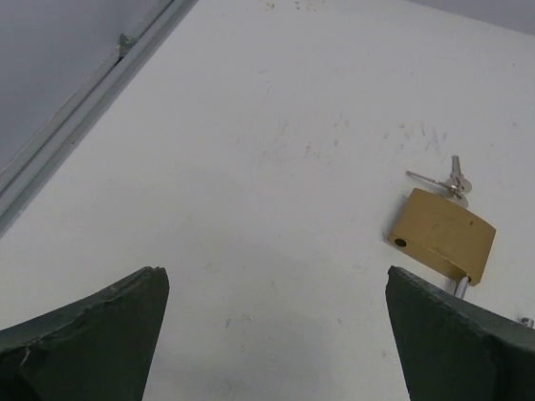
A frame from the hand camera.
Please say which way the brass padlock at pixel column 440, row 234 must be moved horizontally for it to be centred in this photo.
Left
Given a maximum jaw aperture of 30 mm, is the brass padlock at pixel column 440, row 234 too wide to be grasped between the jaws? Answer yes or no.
Yes
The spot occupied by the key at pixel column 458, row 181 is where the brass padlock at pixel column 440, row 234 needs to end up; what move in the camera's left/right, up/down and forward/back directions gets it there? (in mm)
34 mm to the right, 43 mm up, 45 mm forward
